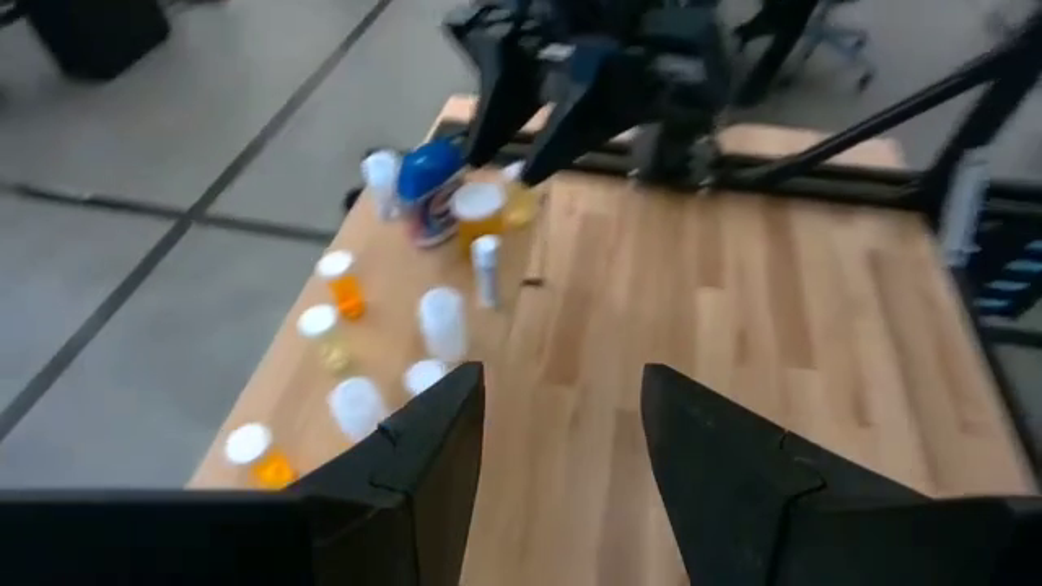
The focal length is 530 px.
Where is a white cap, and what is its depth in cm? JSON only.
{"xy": [248, 441], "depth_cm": 32.9}
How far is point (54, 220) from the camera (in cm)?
201.9
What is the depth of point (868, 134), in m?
0.677
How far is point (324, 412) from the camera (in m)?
0.404
